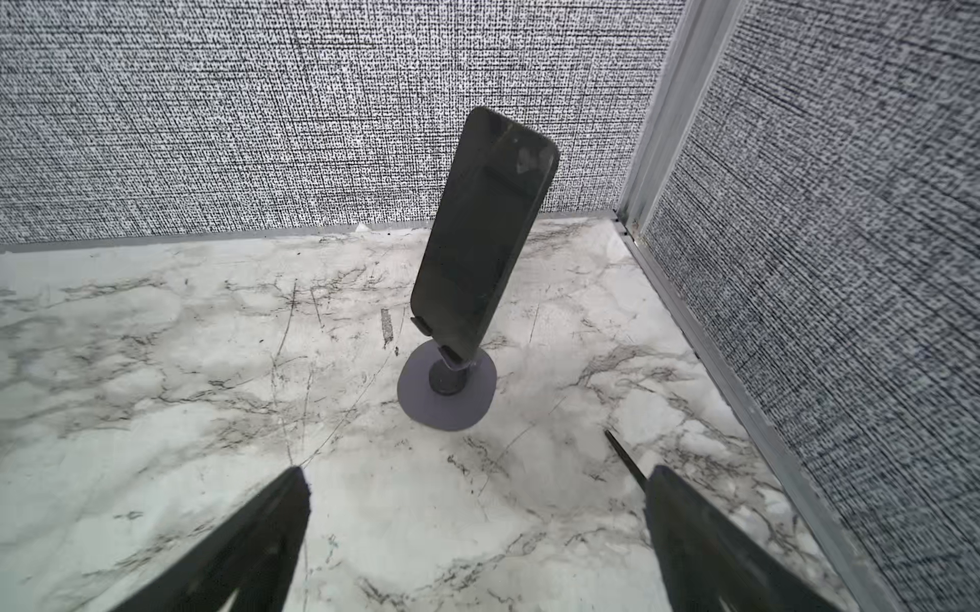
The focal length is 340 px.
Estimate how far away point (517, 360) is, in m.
0.31
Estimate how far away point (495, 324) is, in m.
0.34
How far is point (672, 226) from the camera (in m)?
0.44
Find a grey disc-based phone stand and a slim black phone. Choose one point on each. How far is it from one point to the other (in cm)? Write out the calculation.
Grey disc-based phone stand: at (448, 392), depth ≈ 28.3 cm
Slim black phone: at (485, 228), depth ≈ 20.9 cm
Gap across the image ≈ 11.8 cm
Depth gap = 28.3 − 20.9 = 7.4 cm
Straight-line distance = √(gap across the image² + depth gap²) = √(11.8² + 7.4²) = 13.9 cm
